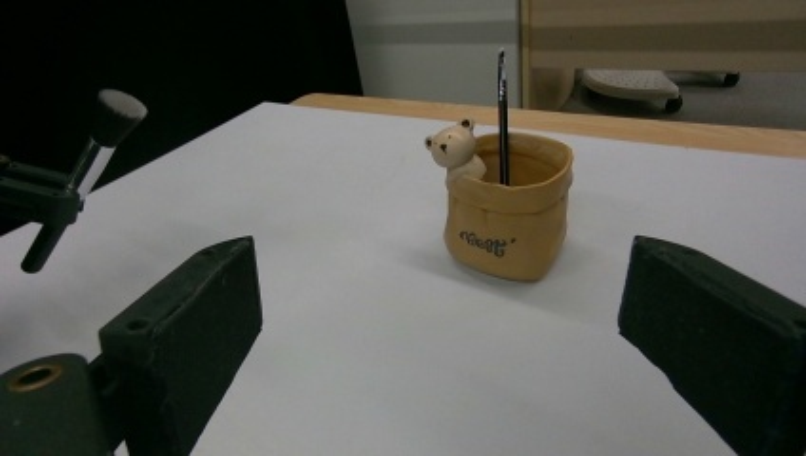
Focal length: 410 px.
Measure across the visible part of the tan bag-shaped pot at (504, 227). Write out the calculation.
Physical size ≈ 9.7 cm
Edge pixels: (499, 276), (515, 134)
Size in the image = √((515 − 499)² + (276 − 134)²) = 143 px
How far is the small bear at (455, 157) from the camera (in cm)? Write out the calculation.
Physical size ≈ 2.9 cm
Edge pixels: (448, 128), (460, 176)
Size in the image = √((460 − 448)² + (176 − 128)²) = 49 px
Distance = focal length × physical size / size in the image = 410 × 2.9 / 49 = 24.3 cm
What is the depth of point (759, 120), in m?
1.472
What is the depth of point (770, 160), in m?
0.334
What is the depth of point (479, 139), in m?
0.284
